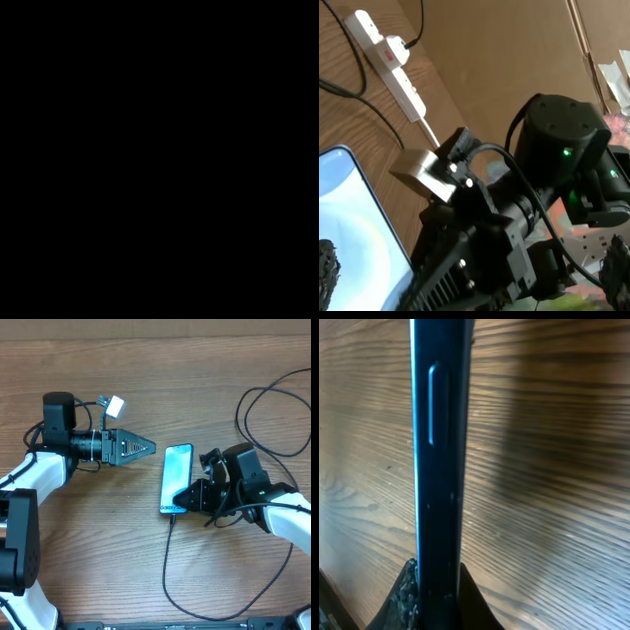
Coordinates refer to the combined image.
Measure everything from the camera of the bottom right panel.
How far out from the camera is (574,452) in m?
0.125

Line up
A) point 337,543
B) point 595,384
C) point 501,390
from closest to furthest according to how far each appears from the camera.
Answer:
point 595,384
point 501,390
point 337,543

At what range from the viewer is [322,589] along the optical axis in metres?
0.431

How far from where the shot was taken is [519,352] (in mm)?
134

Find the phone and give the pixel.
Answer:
(440, 448)

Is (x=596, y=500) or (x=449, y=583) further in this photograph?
(x=596, y=500)

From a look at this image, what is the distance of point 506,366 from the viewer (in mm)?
141

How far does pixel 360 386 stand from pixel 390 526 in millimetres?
133

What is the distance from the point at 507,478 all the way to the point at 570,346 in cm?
6.7

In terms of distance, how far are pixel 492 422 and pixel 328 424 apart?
258mm

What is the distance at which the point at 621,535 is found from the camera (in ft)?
0.386

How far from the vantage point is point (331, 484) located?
1.149 feet

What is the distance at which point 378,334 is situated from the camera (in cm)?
21.5

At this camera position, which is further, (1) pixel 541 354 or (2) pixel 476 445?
(2) pixel 476 445

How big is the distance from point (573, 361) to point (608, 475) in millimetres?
48

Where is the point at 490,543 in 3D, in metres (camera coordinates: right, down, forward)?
(0.009, 0.041, 0.168)

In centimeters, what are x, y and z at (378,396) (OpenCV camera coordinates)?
(-8.1, -6.6, 23.0)

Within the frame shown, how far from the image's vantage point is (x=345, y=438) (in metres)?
0.296
